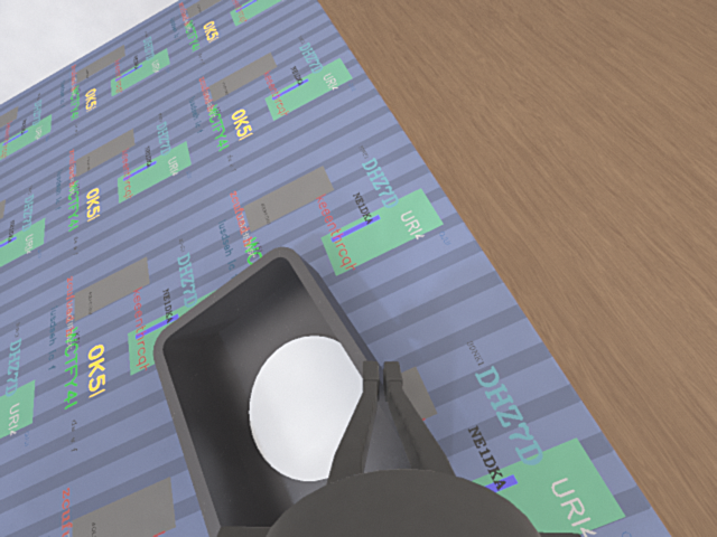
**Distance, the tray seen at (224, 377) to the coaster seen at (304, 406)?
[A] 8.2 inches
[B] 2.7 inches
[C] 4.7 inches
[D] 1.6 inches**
B

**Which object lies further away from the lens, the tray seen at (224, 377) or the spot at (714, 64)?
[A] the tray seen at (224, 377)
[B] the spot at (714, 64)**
B

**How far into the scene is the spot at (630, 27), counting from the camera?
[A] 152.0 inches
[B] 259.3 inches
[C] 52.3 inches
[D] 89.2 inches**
C

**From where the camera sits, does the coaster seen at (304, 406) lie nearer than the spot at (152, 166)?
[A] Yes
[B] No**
A

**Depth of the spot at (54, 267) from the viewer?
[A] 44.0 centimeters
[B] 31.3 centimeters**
B

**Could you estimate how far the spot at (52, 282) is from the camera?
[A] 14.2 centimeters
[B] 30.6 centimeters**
B

